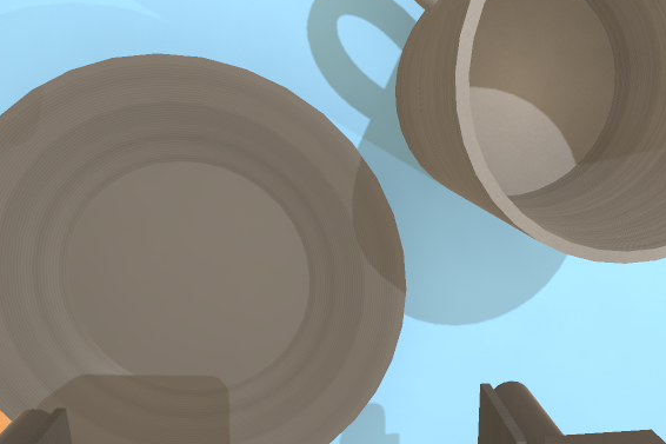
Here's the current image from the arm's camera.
(1) What's the spacing between the jaw tips and the plate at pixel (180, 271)? Answer in a sentence.
Solution: The separation between the fingertips and the plate measures 0.110 m.
(2) In gripper coordinates, how is the mug offset from the fingertips? Answer in a sentence.
Solution: The gripper-frame move from the fingertips to the mug is 0.109 m to the right, 0.074 m up and 0.098 m forward.
(3) Which of the spot at pixel (257, 262) and the spot at pixel (60, 333) is closer to the fingertips? Answer in a sentence.
Solution: Between the spot at pixel (60, 333) and the spot at pixel (257, 262), the closer to the fingers is the spot at pixel (257, 262).
(4) how much to nudge the hand left or right for the spot at pixel (366, 285)
Answer in a sentence.
Solution: The lateral shift required before the jaws line up with the spot at pixel (366, 285) is 0.029 m to the right.
(5) How far does the arm still need to advance before the fingertips are even with the spot at pixel (366, 285)? Answer in a sentence.
Solution: The approach-axis offset between the TCP and the spot at pixel (366, 285) is 0.088 m.
